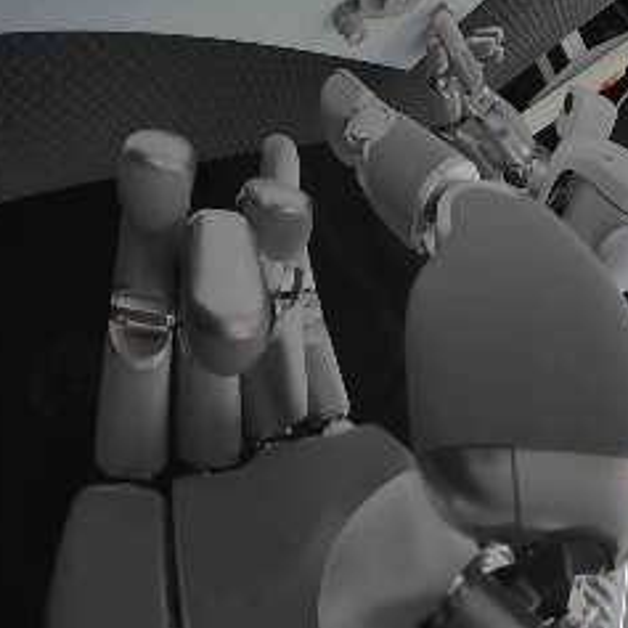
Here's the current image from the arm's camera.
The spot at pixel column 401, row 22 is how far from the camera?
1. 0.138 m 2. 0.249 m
2

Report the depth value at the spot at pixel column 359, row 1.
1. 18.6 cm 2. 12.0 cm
1

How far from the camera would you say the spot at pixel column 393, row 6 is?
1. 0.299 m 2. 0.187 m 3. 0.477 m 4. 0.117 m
2

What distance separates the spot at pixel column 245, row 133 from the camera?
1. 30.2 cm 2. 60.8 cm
1

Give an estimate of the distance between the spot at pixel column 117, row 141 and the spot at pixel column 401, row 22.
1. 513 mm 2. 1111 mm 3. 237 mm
3

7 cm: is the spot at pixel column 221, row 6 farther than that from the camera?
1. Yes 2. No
1

